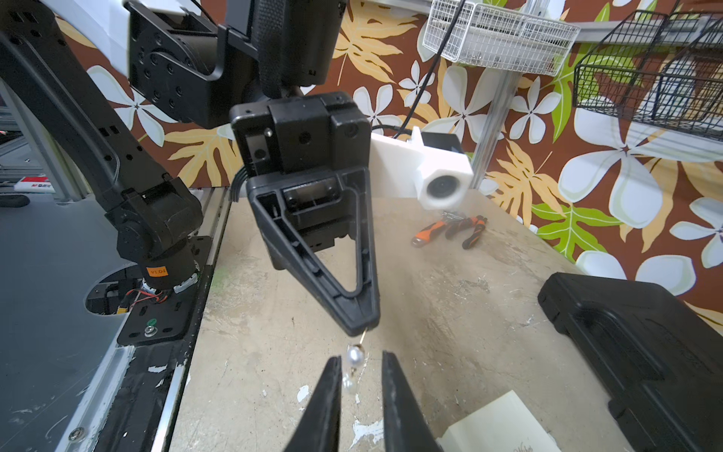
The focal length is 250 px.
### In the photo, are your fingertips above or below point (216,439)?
The fingertips appear above point (216,439) in the photo.

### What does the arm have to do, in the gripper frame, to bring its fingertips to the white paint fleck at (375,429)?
You'd move 15 mm to the right, 212 mm down and 88 mm forward.

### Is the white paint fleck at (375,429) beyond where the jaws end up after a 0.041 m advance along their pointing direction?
yes

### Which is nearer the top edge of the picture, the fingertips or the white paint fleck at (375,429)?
The fingertips are nearer the top of the picture than the white paint fleck at (375,429).

